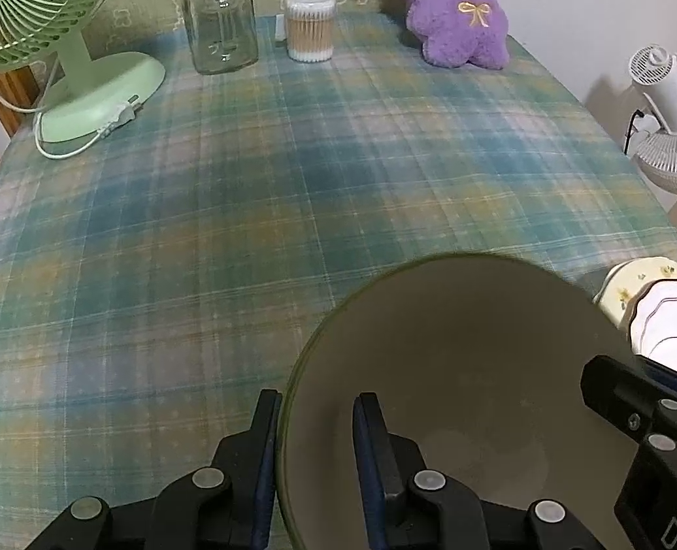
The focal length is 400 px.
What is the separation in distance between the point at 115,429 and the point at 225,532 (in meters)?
0.17

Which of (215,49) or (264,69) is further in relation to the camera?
(264,69)

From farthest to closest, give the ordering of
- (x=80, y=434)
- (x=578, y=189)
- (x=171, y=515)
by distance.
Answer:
1. (x=578, y=189)
2. (x=80, y=434)
3. (x=171, y=515)

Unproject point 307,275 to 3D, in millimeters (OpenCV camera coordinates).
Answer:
(-20, 0, 254)

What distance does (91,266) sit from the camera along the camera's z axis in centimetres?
25.2

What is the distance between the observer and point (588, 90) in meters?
0.65

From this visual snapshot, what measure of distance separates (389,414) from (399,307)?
0.133ft

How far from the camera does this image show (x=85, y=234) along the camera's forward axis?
0.882ft

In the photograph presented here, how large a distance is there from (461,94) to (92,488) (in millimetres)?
468

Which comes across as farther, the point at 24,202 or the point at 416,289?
the point at 24,202

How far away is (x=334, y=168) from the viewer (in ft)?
1.02

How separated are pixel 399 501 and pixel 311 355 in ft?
0.17

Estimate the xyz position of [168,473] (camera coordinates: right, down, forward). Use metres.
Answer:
(-0.090, 0.105, 0.181)

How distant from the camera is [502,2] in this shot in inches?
19.34

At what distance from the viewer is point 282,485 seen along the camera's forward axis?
0.286 ft

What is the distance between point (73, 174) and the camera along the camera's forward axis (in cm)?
30.8

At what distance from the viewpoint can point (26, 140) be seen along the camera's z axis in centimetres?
34.6

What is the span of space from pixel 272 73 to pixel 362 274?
0.907 ft

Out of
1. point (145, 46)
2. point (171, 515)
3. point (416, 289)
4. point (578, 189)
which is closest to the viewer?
point (171, 515)

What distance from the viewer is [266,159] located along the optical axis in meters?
0.32

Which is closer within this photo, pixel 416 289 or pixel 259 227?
pixel 416 289

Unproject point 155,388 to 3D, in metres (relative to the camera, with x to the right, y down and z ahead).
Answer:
(-0.105, 0.065, 0.207)

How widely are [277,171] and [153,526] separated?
281mm
